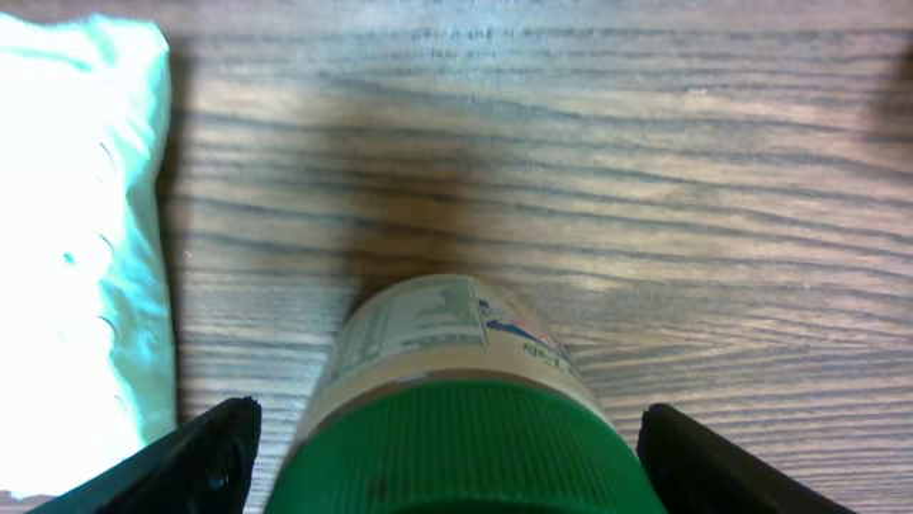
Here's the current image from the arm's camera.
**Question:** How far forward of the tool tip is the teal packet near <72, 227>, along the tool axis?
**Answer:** 1.7 cm

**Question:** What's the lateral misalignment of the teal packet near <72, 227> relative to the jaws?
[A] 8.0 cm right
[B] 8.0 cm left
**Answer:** [B] 8.0 cm left

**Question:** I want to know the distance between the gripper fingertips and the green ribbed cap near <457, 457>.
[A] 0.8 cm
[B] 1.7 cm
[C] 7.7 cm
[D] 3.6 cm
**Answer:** [D] 3.6 cm

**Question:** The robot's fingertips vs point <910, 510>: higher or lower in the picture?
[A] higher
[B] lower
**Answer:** [A] higher

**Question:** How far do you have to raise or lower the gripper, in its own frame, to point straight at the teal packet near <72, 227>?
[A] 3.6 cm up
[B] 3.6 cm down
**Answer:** [A] 3.6 cm up

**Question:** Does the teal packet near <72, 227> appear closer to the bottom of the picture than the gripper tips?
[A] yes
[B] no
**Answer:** [B] no

